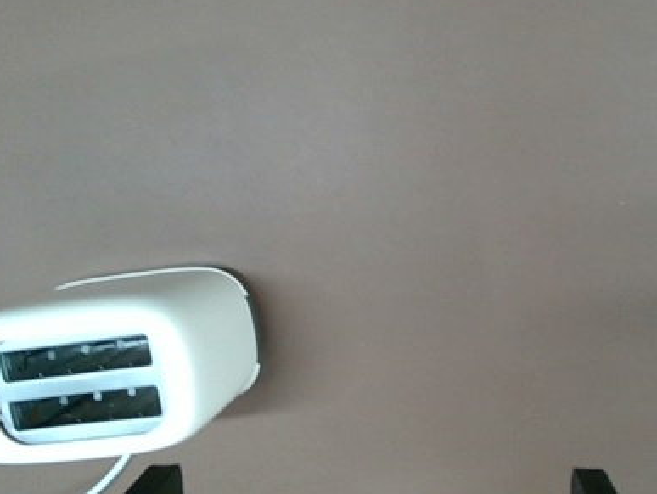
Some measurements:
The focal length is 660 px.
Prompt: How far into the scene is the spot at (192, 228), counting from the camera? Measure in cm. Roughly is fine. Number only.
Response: 68

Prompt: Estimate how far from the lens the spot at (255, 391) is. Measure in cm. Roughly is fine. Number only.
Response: 69

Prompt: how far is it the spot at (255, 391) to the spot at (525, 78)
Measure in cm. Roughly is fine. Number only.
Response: 41

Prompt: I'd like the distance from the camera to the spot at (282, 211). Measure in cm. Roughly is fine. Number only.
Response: 66

